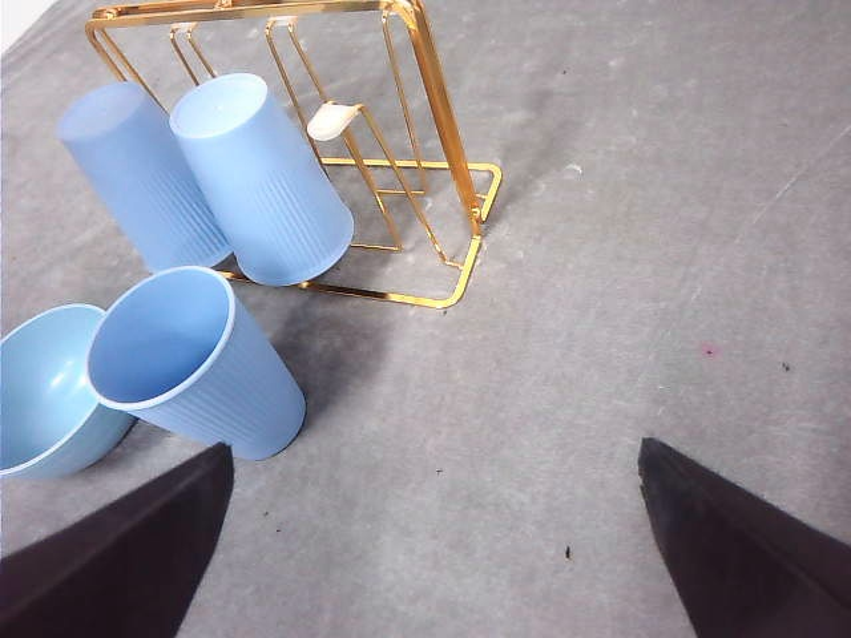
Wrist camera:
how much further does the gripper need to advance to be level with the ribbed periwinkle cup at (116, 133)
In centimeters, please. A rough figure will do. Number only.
25

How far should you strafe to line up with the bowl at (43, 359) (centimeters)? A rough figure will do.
left 27

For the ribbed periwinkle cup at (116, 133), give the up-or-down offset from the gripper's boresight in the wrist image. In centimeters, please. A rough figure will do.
up 5

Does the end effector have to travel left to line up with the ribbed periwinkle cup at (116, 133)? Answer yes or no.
Yes.

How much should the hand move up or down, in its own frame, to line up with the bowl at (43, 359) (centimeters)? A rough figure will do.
down 11

